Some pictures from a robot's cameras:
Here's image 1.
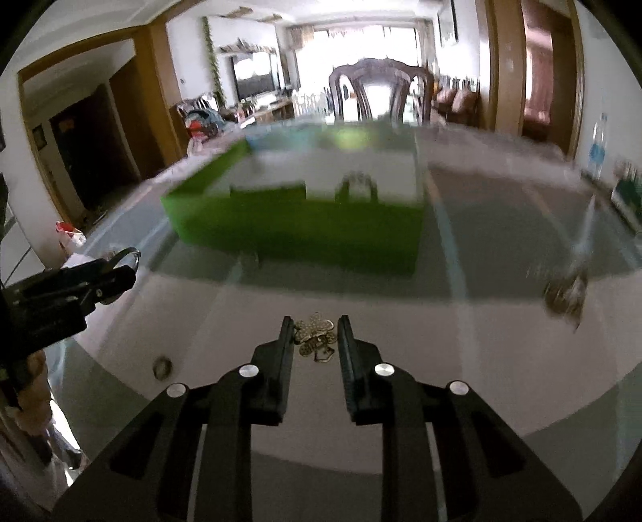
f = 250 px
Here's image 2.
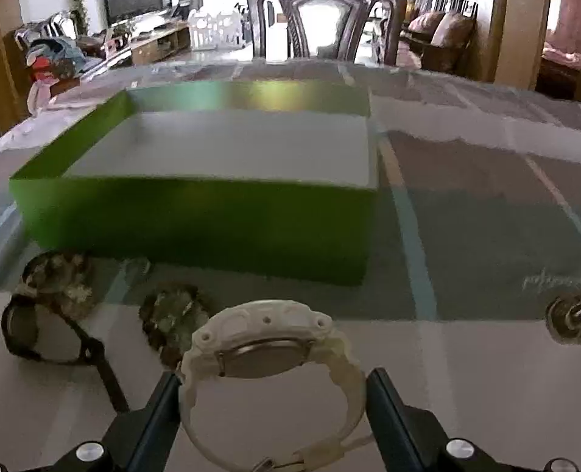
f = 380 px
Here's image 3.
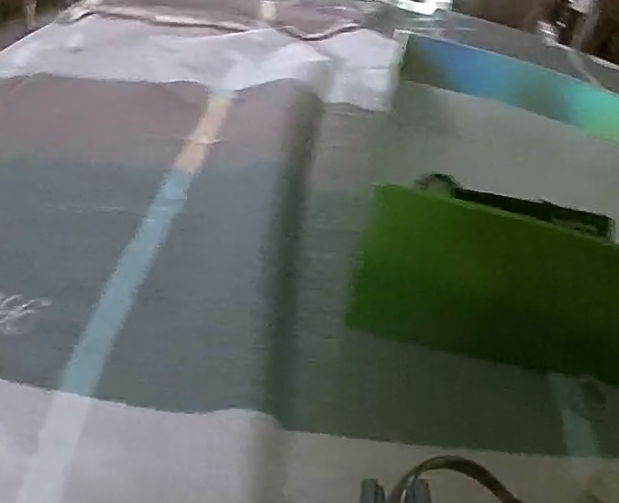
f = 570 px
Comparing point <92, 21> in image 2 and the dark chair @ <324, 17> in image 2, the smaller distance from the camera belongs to the dark chair @ <324, 17> in image 2.
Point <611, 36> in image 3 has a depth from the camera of 233.1 cm.
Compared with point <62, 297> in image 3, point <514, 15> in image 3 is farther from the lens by 74.7 cm.
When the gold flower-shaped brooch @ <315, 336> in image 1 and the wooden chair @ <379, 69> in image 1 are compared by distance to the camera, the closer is the gold flower-shaped brooch.
